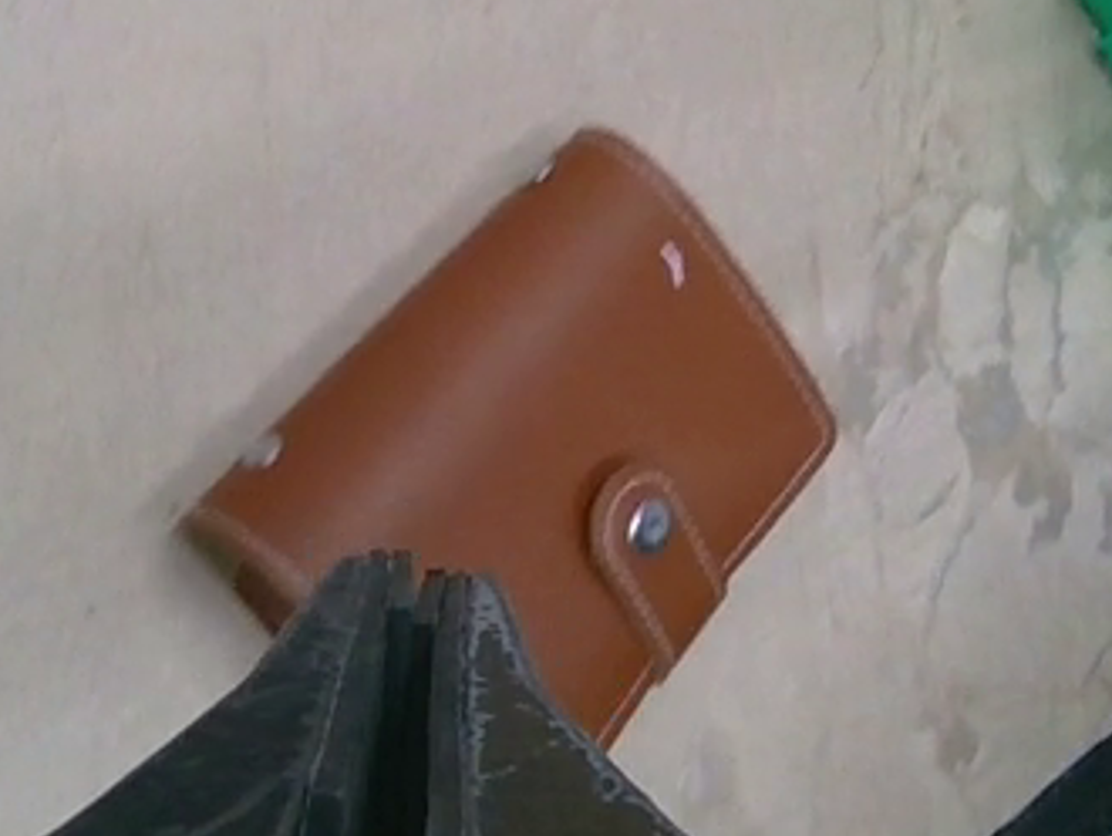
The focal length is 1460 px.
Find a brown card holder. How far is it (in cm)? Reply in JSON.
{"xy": [561, 436], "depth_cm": 24.0}
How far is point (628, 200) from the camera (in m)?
0.257
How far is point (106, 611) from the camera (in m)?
0.222
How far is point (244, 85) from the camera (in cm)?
24.3
